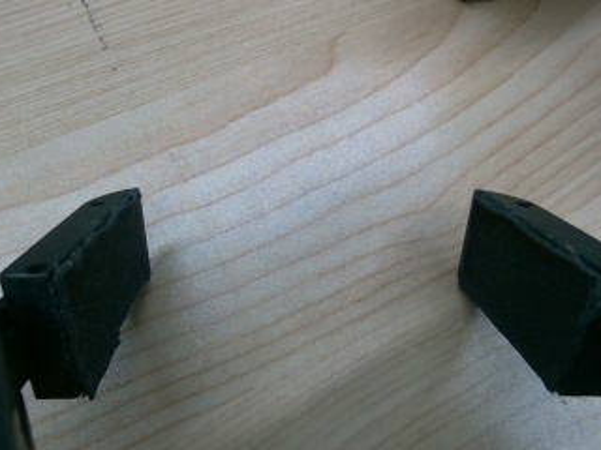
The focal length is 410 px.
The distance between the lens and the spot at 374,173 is 12 centimetres.
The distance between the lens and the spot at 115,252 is 8 centimetres.
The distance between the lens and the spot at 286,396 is 10 centimetres.
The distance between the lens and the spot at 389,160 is 12 centimetres.
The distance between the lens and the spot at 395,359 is 10 centimetres.
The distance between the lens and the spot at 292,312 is 11 centimetres.
